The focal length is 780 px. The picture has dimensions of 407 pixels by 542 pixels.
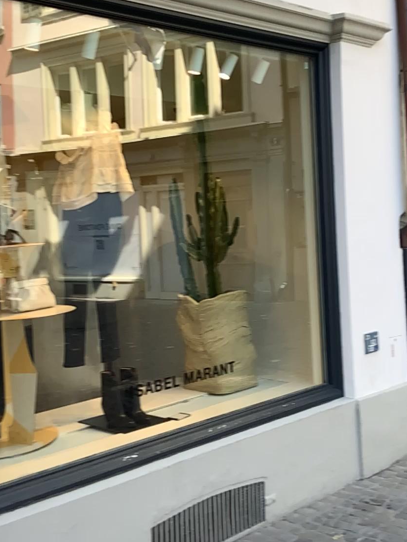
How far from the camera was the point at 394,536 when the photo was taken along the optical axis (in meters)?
3.74

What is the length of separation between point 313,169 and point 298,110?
54cm

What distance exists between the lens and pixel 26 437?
3.76 metres

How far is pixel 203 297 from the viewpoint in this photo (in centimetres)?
475

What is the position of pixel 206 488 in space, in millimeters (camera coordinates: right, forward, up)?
(15, 3716, -1007)

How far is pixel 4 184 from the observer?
15.0ft

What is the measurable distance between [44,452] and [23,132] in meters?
1.76

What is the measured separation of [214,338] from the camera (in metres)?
4.77

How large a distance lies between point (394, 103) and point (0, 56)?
236 centimetres

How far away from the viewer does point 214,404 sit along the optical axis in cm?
432

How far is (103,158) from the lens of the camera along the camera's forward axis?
393 cm

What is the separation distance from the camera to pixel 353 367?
4547 millimetres

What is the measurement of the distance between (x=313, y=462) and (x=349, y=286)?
1.00 meters

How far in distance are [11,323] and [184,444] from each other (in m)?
0.99

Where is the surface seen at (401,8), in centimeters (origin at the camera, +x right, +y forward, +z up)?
(123, 473, 163)

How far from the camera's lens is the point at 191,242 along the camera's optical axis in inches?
189

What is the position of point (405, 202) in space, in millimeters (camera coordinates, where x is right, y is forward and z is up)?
(1264, 4874, 430)
